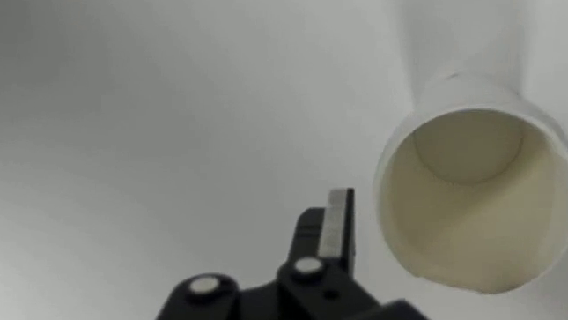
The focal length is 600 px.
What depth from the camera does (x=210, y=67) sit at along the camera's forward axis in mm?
337

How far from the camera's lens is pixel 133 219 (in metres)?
0.386

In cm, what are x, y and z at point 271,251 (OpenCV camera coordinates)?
(-0.6, 5.5, 37.1)

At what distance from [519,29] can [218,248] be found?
0.217 meters

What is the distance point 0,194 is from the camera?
40.3cm

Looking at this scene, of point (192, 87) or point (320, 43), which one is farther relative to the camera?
point (192, 87)

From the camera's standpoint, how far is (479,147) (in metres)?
0.314

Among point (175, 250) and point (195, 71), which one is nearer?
point (195, 71)

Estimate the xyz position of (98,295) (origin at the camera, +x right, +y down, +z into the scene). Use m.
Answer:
(-0.117, 0.087, 0.414)

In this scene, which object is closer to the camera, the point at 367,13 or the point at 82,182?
the point at 367,13

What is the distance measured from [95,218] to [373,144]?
180mm

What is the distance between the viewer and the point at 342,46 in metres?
0.315

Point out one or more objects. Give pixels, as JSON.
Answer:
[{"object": "white cup", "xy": [475, 242]}]

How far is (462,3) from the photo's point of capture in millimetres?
292

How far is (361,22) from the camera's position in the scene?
30.8 cm

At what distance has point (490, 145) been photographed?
0.312 metres

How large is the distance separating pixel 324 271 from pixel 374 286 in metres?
0.256

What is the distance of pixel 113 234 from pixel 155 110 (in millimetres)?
89
